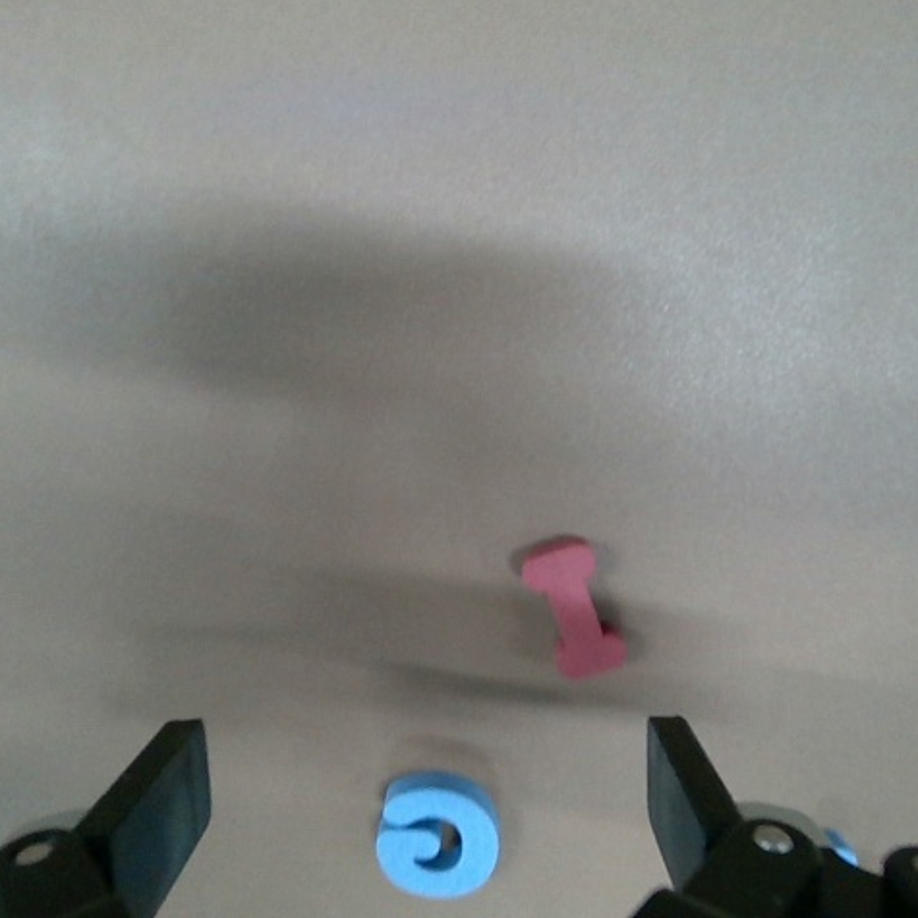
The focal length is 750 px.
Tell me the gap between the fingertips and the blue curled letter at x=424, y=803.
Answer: 30 millimeters
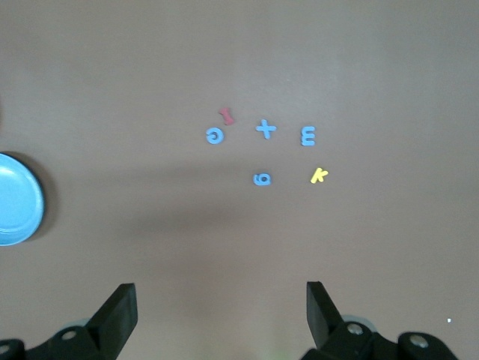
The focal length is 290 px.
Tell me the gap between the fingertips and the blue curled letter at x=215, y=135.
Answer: 442 millimeters
